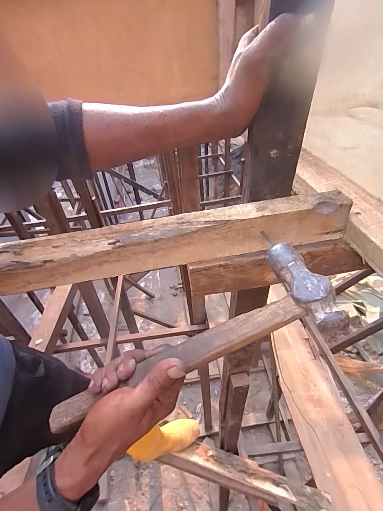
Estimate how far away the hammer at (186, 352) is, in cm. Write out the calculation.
Edge pixels: (59, 432), (302, 255)
Real size across the line of sight ≈ 31.0 cm
Apparent size = √((302 − 59)² + (432 − 255)²) = 301 px
Focal length ≈ 260 px
Distance = focal length × real size / apparent size = 260 × 31.0 / 301 = 26.8 cm
